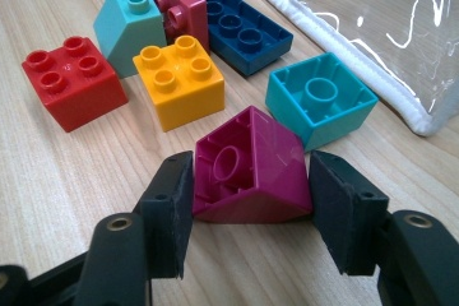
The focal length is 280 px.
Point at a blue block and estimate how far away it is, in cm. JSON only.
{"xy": [320, 101], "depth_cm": 10.7}
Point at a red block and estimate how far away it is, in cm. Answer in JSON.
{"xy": [70, 73], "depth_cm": 11.9}
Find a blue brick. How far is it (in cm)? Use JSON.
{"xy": [129, 22], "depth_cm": 12.3}
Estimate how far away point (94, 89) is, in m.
0.12
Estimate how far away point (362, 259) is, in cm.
7.0
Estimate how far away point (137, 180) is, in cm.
11.4
